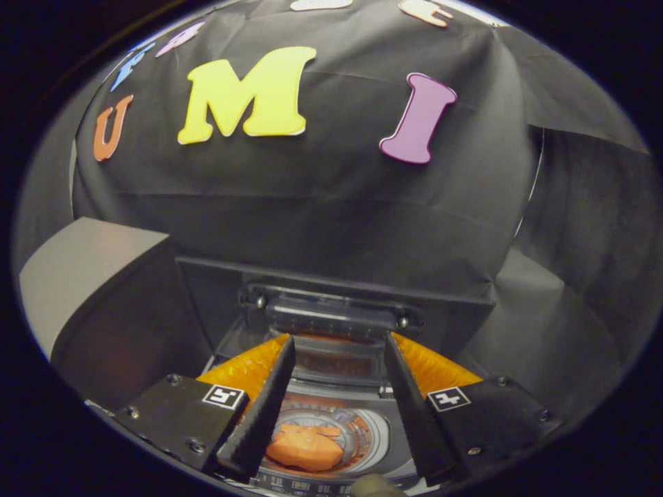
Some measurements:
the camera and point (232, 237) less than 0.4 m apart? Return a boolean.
false
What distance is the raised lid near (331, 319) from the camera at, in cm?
~18.7 cm
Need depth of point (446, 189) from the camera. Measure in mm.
~490 mm
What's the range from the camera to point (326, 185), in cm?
~51.0 cm
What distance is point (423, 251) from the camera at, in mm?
~579 mm
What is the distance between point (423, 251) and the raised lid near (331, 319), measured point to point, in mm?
~470 mm
